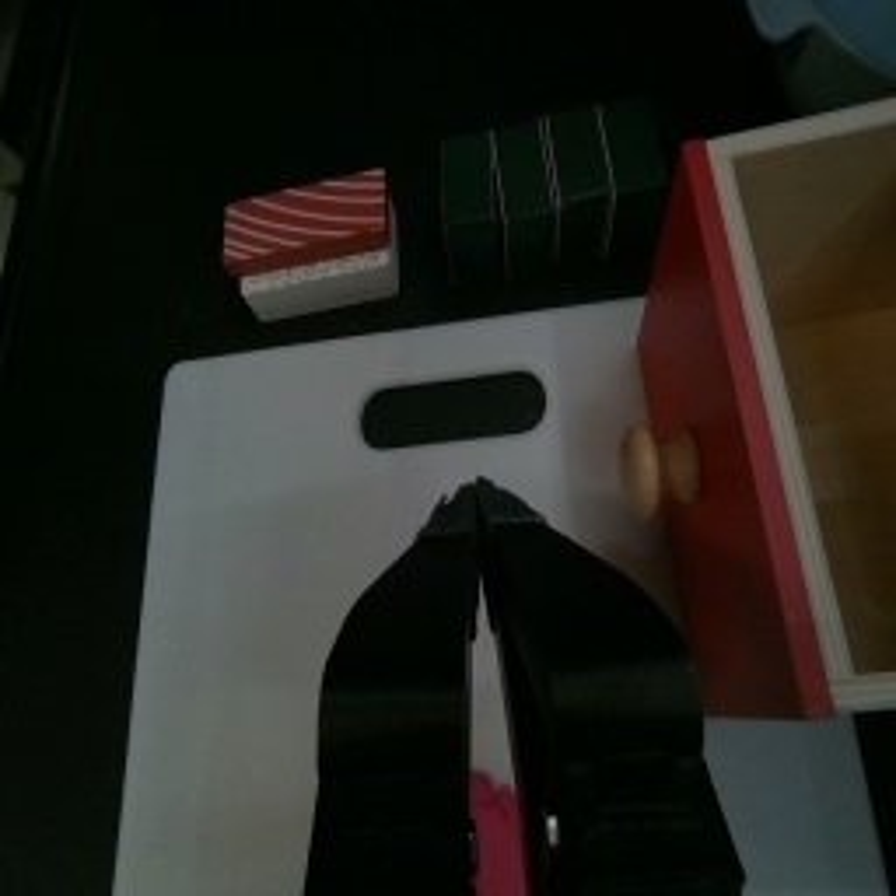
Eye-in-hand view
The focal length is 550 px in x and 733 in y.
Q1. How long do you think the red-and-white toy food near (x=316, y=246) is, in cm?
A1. around 8.2 centimetres

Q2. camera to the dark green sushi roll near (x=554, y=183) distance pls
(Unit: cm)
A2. About 24.3 centimetres.

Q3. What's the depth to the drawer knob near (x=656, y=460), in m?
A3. Approximately 0.183 metres.

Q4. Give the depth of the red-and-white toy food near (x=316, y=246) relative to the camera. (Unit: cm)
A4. Close to 25.8 centimetres.

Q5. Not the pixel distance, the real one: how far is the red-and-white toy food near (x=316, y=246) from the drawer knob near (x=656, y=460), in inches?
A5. Around 6.6 inches, point to point.

